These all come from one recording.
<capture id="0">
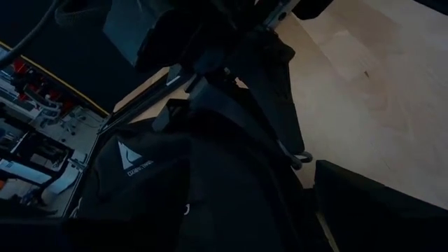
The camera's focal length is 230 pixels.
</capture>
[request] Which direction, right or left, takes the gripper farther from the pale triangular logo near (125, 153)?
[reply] right
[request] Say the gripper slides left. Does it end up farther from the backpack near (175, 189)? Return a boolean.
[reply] false
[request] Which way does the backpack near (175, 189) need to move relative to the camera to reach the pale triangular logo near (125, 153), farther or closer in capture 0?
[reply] farther
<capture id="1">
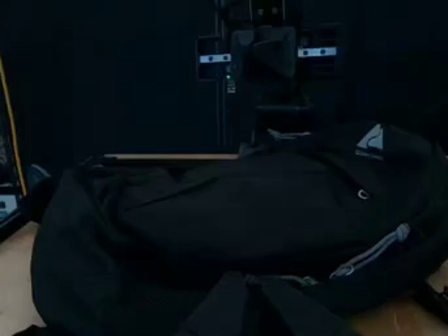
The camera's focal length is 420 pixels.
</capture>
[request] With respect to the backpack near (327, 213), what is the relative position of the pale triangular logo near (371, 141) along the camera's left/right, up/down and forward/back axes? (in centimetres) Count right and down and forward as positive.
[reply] [+5.7, -6.8, +4.9]
